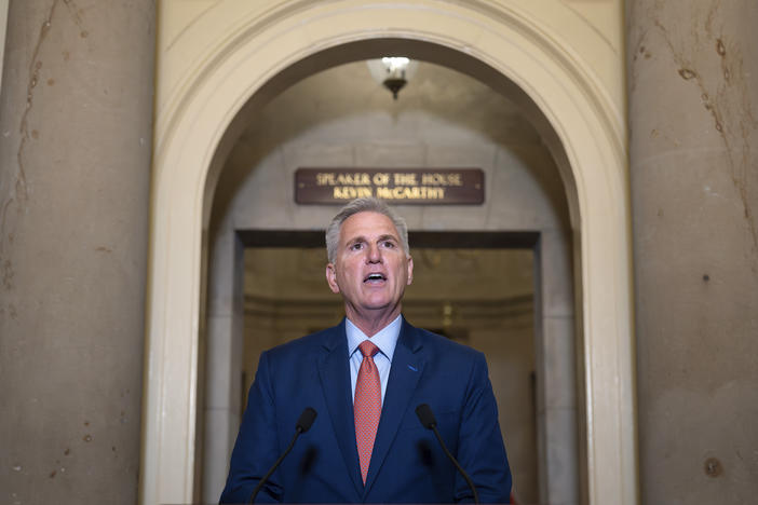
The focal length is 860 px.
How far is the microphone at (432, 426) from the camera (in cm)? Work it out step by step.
Edges: (419, 404), (476, 503)
Actual size across the line of sight ~ 28.1 cm
Size in pixels = sqrt((476 - 419)**2 + (503 - 404)**2) = 114 px
Distance from the camera = focal length * actual size / size in pixels = 860 * 28.1 / 114 = 212.0 cm
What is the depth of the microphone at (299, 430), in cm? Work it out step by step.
Edges: (313, 408), (250, 503)
Actual size across the line of sight ~ 28.3 cm
Size in pixels = sqrt((313 - 250)**2 + (503 - 408)**2) = 114 px
Distance from the camera = focal length * actual size / size in pixels = 860 * 28.3 / 114 = 213.5 cm
